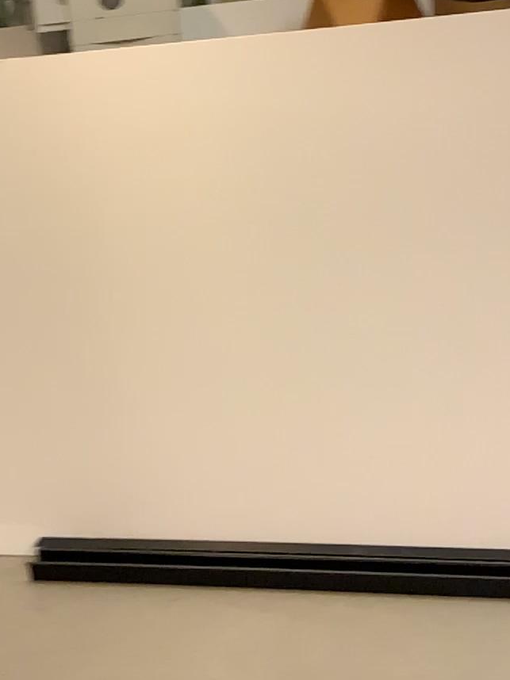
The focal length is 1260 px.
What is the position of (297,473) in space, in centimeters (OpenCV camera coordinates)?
(11, 35, 344)

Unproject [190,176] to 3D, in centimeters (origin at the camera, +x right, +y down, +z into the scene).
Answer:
(-18, -45, 343)

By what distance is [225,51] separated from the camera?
335 centimetres

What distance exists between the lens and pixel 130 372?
3531mm

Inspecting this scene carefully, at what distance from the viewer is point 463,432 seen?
3.32 m

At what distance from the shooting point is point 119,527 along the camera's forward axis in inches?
140

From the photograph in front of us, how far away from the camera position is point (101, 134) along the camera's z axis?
3.48m

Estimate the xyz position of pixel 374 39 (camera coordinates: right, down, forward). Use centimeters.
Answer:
(31, -78, 324)

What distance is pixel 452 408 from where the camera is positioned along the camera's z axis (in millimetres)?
3328

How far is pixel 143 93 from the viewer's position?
11.2ft

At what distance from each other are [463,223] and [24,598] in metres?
1.48

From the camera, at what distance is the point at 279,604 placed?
126 inches

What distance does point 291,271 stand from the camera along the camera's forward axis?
3.40 meters
